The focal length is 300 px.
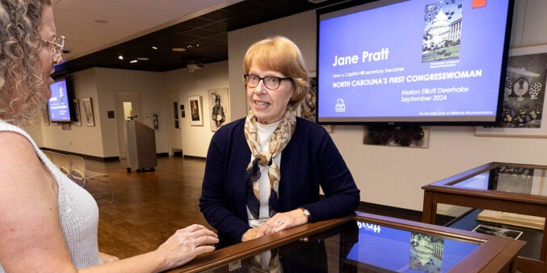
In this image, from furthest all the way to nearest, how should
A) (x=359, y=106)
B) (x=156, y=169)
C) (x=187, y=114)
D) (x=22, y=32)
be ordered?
1. (x=187, y=114)
2. (x=156, y=169)
3. (x=359, y=106)
4. (x=22, y=32)

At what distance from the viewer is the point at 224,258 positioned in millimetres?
801

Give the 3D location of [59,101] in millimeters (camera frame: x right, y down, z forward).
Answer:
(-7885, -1292, 10904)

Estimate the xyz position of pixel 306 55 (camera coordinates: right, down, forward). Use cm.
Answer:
(49, -125, 461)

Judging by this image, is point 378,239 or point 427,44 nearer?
point 378,239

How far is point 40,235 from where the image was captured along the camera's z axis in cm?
51

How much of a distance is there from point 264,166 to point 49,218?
885 mm

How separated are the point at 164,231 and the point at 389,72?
133 inches

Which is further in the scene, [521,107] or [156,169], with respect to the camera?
[156,169]

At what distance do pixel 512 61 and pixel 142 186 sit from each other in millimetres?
6185

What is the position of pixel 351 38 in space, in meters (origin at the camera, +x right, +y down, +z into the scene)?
(1.02, -1.29, 3.97)

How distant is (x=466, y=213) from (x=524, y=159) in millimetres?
1809

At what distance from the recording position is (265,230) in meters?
1.11

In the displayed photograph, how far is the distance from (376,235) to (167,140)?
10809mm

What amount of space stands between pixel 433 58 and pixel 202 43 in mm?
4804

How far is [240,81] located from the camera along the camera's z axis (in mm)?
5476

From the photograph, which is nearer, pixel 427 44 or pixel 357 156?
pixel 427 44

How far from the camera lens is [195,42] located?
656 centimetres

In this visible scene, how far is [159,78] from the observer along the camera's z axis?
10.8 meters

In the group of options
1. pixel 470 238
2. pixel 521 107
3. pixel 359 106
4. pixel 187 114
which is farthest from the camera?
pixel 187 114

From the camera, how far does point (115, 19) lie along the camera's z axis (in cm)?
460

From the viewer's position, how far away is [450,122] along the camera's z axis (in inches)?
134

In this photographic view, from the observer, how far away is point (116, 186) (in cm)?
618
